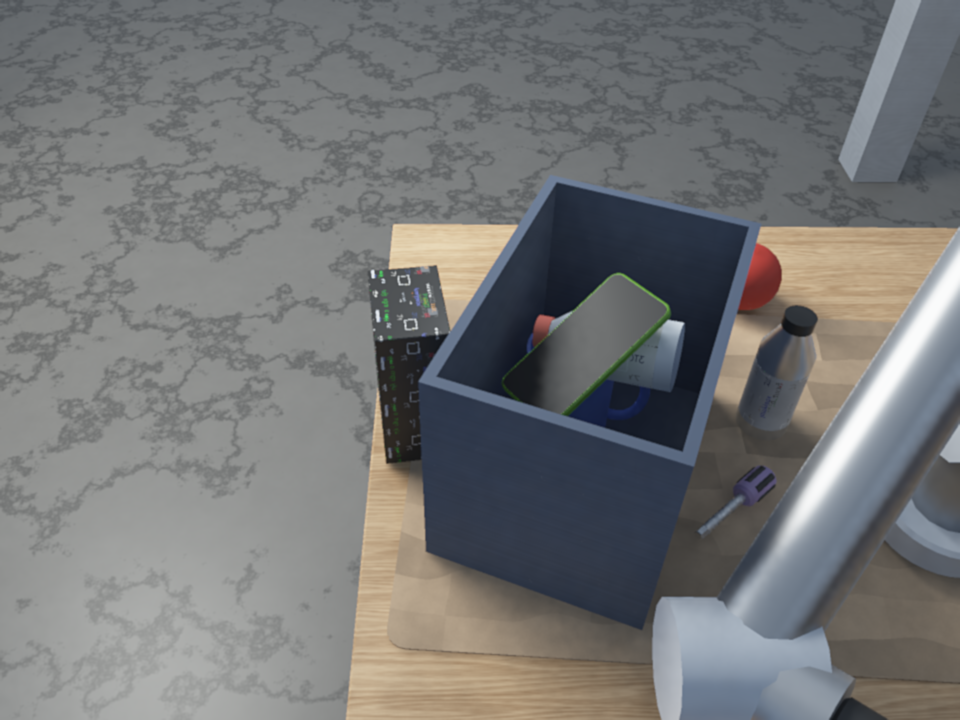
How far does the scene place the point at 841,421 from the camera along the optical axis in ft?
1.975

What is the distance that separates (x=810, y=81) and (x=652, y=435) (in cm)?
254.2

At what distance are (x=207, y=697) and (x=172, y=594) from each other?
210mm

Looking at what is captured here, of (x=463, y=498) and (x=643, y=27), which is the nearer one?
(x=463, y=498)

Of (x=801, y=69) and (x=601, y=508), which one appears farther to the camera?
(x=801, y=69)

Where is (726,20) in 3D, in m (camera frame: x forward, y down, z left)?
(3.321, -1.334, -0.968)

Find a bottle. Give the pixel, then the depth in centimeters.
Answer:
(778,375), 80.4 centimeters

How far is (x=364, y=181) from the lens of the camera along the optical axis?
96.23 inches

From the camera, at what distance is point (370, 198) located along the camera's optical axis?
2.383 metres

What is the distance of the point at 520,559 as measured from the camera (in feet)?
2.333

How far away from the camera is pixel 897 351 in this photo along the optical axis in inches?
23.38

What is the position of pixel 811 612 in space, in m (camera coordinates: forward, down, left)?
(0.570, 0.170, -0.223)

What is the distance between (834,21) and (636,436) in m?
3.108

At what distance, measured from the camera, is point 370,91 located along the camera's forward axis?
283.8 cm

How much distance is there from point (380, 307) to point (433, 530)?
0.658 ft

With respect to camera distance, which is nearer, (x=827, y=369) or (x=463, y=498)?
(x=463, y=498)

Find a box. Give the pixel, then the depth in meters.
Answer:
(405, 349), 0.729 meters

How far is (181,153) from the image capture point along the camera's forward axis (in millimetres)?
2532

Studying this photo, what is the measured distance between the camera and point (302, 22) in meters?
3.223
